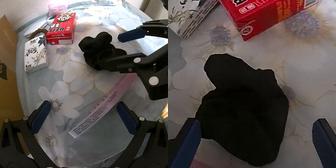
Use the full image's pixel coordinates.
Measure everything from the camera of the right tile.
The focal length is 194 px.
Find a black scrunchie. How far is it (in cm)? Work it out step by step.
Pixel: (246, 109)
Edge pixels: (227, 151), (254, 68)
Apparent size = √((254 − 227)² + (151 − 68)²) = 87 px
Physical size ≈ 6.0 cm
Distance = focal length × physical size ÷ apparent size = 194 × 6.0 ÷ 87 = 13.4 cm
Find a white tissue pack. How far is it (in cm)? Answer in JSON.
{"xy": [189, 9], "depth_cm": 17.7}
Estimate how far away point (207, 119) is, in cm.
12.5
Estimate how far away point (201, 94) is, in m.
0.16
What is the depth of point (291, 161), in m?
0.12
